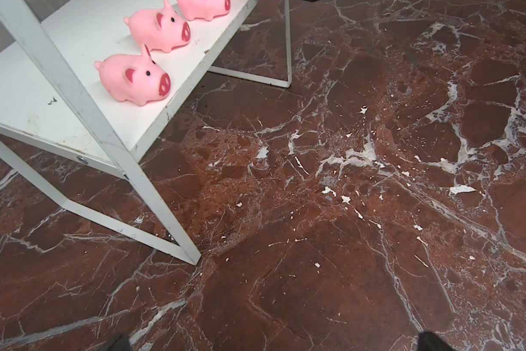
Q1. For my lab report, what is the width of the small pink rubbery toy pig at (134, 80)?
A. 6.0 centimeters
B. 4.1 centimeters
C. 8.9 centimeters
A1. B

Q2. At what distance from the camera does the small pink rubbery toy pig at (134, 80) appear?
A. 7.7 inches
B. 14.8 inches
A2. A

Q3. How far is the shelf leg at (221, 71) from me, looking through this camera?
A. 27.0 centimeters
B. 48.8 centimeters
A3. B

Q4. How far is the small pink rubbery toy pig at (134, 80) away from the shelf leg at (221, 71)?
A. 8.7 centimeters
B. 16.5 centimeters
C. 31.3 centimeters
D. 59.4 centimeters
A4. C

